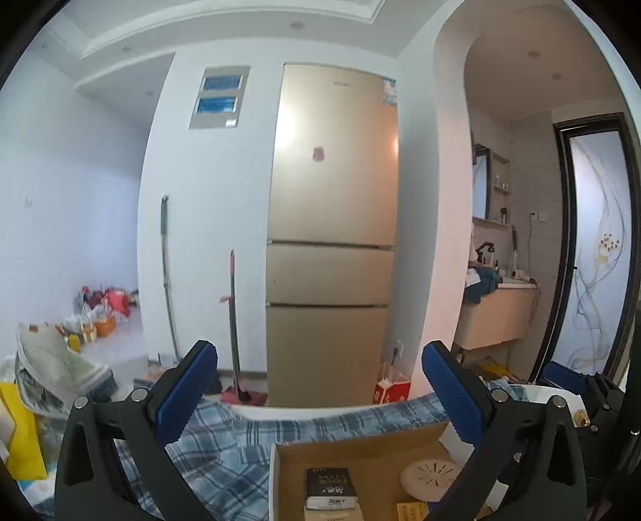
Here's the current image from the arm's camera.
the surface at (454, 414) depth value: 0.08 metres
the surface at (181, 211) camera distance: 1.31 metres
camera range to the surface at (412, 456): 0.24 metres
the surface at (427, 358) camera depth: 0.11 metres
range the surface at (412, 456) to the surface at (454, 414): 0.26 metres
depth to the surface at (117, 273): 2.33 metres
